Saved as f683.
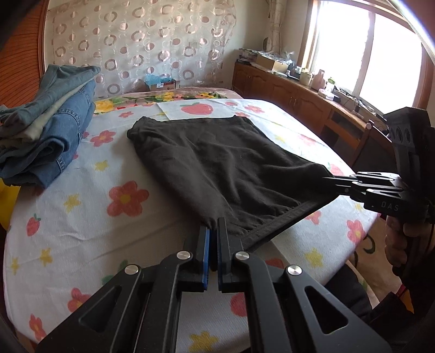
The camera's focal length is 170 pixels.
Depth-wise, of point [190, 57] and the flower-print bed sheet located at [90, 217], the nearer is the flower-print bed sheet located at [90, 217].
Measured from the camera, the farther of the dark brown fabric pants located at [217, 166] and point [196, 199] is the dark brown fabric pants located at [217, 166].
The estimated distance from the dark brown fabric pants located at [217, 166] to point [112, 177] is 15 centimeters.
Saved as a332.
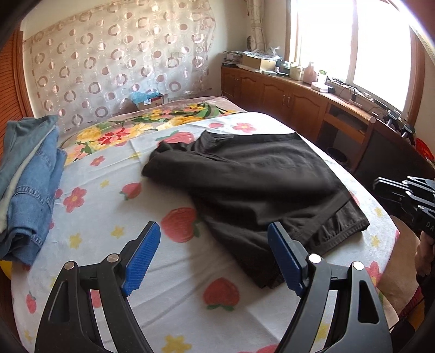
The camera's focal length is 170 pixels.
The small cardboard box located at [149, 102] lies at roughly 160 centimeters from the camera.
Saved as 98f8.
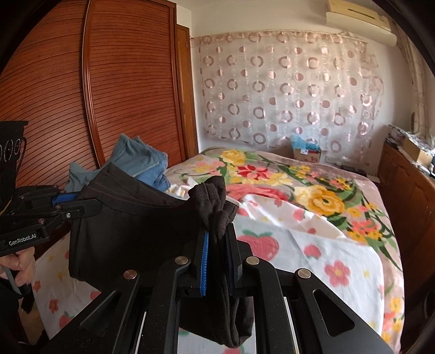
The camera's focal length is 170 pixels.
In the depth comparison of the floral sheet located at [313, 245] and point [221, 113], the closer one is the floral sheet located at [313, 245].
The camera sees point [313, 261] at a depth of 25 centimeters.
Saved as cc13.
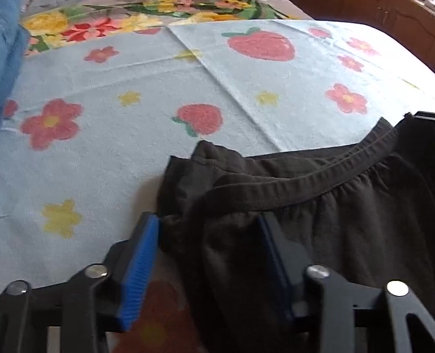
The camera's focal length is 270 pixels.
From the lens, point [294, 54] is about 28 centimeters away.
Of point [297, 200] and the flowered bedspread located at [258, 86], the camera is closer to point [297, 200].
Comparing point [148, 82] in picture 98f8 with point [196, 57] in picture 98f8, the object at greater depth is point [196, 57] in picture 98f8.
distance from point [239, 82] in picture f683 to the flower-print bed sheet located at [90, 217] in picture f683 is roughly 238 centimeters
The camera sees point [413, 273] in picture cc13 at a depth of 13 centimeters.
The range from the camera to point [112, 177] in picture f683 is 21 centimeters.
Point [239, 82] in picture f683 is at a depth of 200 centimeters.
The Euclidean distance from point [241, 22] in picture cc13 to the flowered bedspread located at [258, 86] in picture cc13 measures 14 centimeters.
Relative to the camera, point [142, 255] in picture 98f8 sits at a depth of 15 centimeters.
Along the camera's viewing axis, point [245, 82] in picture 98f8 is 171 centimeters out.
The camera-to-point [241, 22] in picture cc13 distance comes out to 32 centimeters.
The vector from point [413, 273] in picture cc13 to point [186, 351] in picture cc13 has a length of 14 centimeters.
